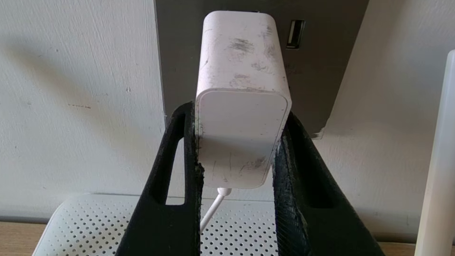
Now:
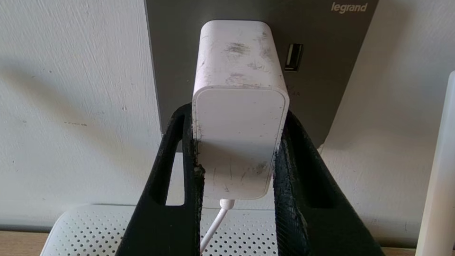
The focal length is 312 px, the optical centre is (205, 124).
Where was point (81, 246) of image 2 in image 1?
[81, 233]
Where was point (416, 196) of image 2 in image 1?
[418, 186]
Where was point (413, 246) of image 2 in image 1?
[413, 242]
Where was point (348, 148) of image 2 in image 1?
[349, 133]
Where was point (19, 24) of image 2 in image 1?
[29, 0]
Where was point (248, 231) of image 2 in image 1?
[249, 221]
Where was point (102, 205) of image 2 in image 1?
[102, 194]
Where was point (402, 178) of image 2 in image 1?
[403, 166]
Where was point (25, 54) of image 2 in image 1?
[33, 32]
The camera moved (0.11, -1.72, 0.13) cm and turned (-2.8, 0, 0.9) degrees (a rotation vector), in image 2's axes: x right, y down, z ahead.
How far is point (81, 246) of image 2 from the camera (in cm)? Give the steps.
Same point in image 1: (81, 233)
Lens distortion: small
With the camera's turn undone = (81, 233) rotated by (2.8, 0, -0.9) degrees = (85, 218)
Parallax in y = 218 - 246 = -28 px
Pixels from centre = 218 - 124 = 94 px
Depth = (focal length · move down - pixels from centre · move ahead) / parallax = (312 · (-1.72) - 94 · 0.13) / (-28) = (-536.64 - 12.22) / (-28) = -548.86 / (-28) = 19.6 cm
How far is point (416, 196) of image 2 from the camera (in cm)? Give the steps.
Same point in image 1: (418, 186)
Lens distortion: small
With the camera's turn undone = (418, 186) rotated by (2.8, 0, -0.9) degrees = (417, 167)
Parallax in y = 167 - 196 = -29 px
Pixels from centre = 167 - 124 = 43 px
Depth = (focal length · move down - pixels from centre · move ahead) / parallax = (312 · (-1.72) - 43 · 0.13) / (-29) = (-536.64 - 5.59) / (-29) = -542.23 / (-29) = 18.7 cm
